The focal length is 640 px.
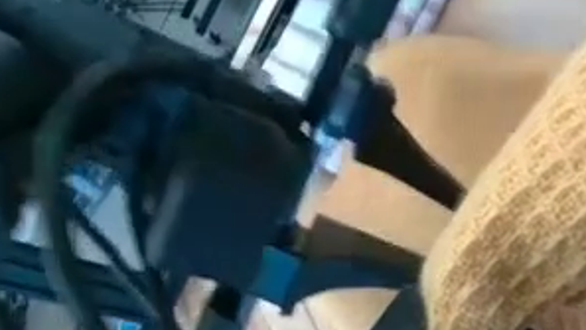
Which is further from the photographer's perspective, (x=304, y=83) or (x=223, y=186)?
(x=304, y=83)

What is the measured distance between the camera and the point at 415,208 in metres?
0.327

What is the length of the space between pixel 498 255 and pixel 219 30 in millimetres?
3219

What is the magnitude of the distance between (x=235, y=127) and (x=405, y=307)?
12.1 centimetres

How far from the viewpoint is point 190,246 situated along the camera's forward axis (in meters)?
0.205

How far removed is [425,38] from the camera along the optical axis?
0.362m

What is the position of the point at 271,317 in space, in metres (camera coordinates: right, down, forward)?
(-0.015, 0.108, 0.458)

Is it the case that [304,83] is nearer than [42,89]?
No

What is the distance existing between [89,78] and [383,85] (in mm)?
102

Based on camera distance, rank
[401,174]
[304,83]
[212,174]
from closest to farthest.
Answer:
[212,174], [401,174], [304,83]

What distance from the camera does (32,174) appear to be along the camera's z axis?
200 mm

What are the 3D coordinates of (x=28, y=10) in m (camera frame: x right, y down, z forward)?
(-0.090, -0.053, 0.241)

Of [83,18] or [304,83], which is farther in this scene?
[304,83]

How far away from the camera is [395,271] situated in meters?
0.265

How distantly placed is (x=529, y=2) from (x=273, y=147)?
205mm

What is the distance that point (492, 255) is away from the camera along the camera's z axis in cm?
7.7

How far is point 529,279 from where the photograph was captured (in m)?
0.075

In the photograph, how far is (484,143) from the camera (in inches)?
11.85

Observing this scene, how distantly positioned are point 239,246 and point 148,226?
2.8 cm

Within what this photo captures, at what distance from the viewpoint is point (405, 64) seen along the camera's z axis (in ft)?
1.161

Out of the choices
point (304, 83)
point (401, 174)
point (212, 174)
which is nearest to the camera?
point (212, 174)

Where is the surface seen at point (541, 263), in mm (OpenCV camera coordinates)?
(30, 12, 75)
